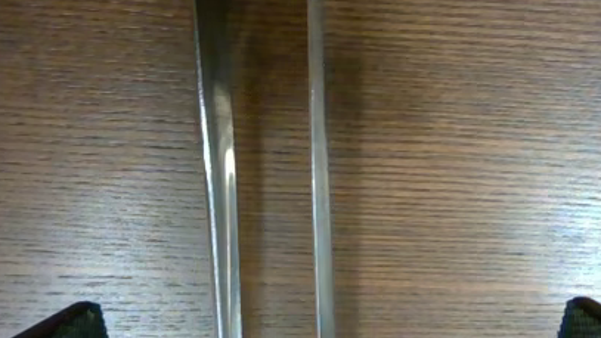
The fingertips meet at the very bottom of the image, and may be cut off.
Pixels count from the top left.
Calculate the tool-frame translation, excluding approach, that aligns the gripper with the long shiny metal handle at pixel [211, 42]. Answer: left: 0.027 meters and up: 0.049 meters
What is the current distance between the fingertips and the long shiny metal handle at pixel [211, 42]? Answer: 0.065 meters
